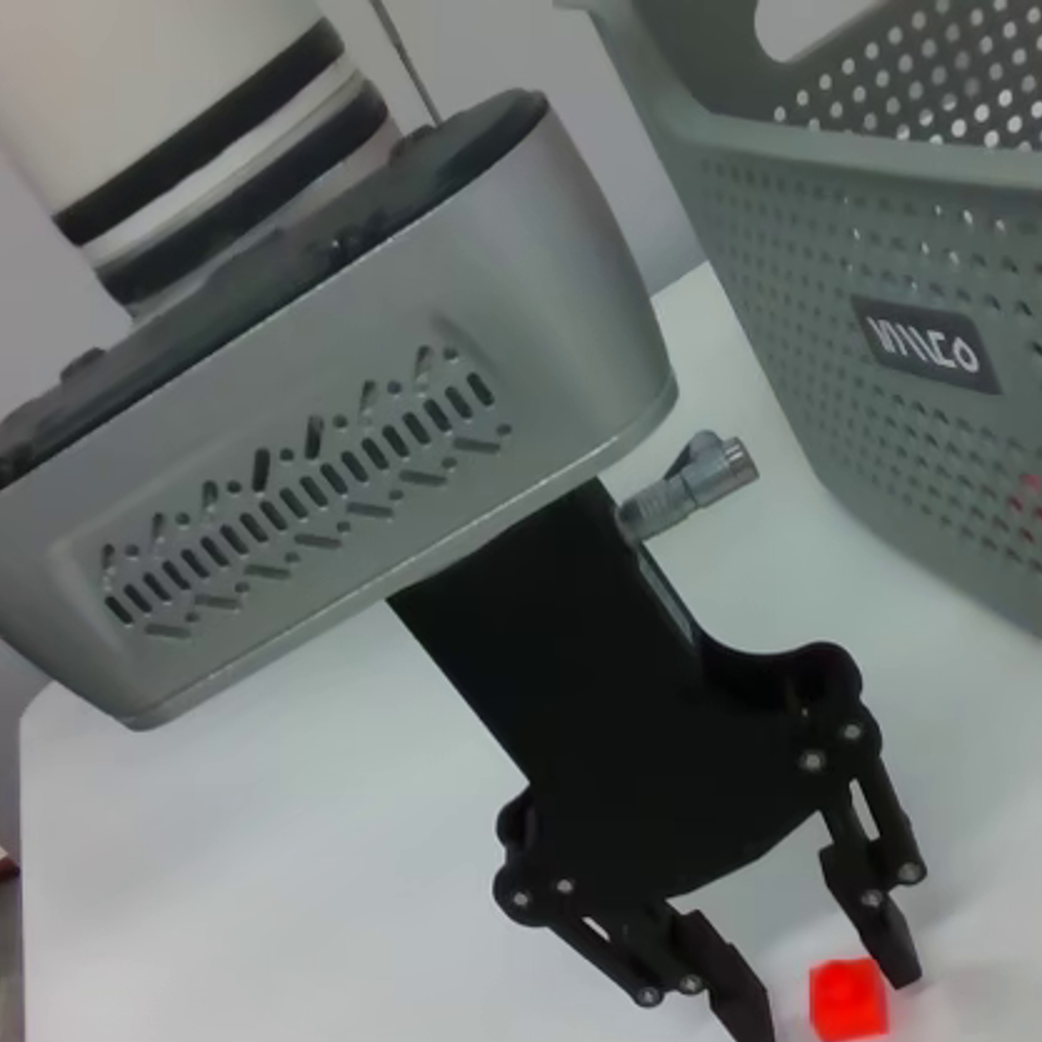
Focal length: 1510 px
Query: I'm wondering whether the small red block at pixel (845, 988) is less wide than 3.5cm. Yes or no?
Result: Yes.
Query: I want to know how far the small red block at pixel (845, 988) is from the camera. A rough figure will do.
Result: 0.34m.
